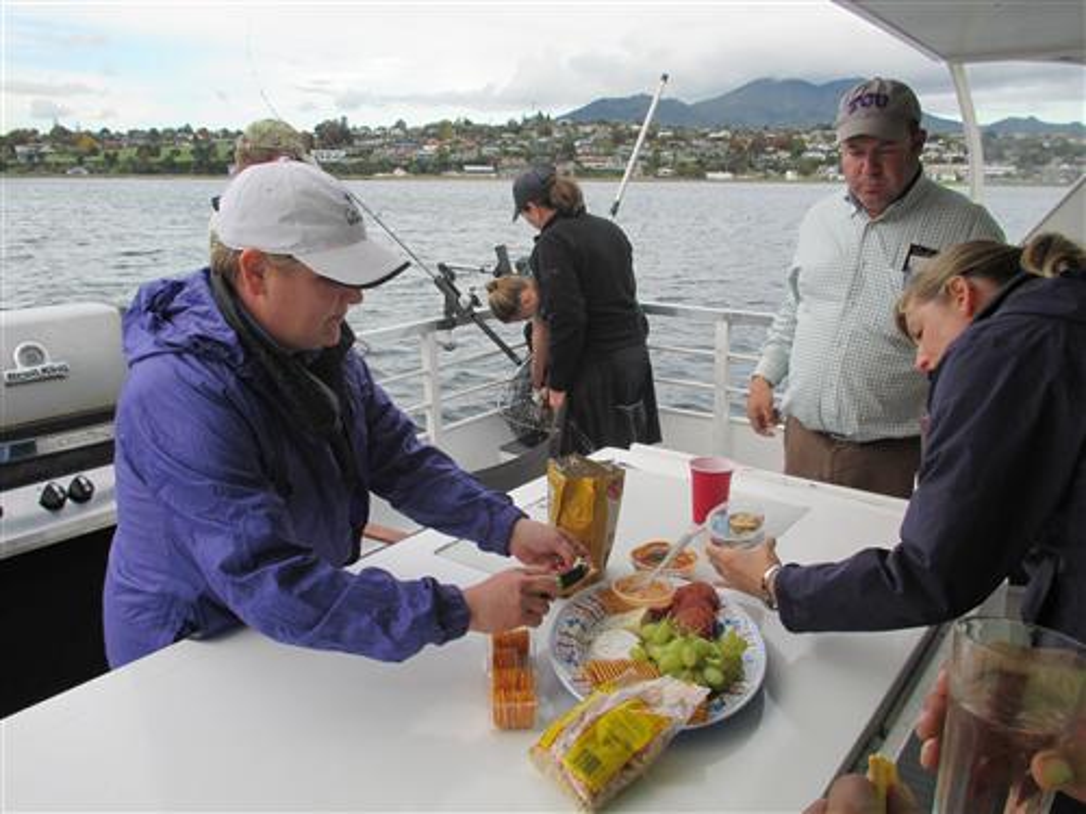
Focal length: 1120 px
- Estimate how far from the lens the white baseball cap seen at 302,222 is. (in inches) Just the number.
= 60.0
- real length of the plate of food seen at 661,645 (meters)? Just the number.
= 0.302
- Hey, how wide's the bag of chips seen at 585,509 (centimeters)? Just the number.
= 11.1
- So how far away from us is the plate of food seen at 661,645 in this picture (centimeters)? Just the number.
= 153.6
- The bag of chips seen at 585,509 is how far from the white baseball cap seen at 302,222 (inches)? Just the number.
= 23.6
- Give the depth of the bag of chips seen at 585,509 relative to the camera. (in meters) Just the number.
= 1.721
